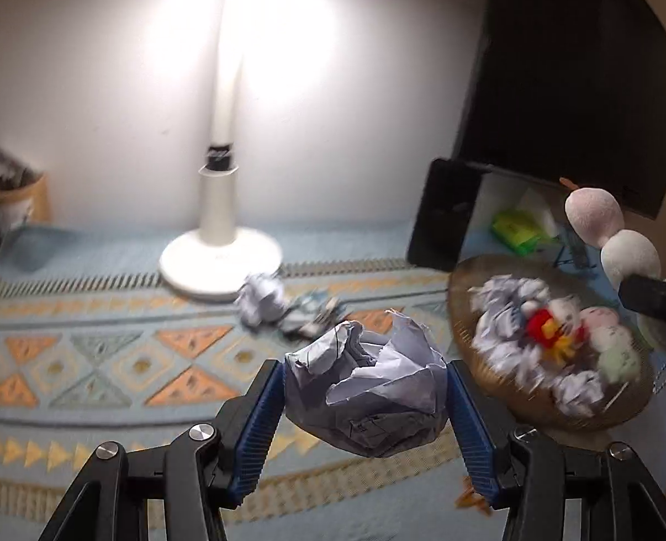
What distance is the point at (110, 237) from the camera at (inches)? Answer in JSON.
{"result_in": 16.5}
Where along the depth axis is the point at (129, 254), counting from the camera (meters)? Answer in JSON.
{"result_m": 0.396}
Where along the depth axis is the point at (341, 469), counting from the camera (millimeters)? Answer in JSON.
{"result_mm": 215}
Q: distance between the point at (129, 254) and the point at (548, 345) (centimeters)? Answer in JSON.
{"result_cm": 49.5}
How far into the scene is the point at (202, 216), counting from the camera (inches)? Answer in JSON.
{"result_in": 15.6}
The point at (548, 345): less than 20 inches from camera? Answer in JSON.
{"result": true}
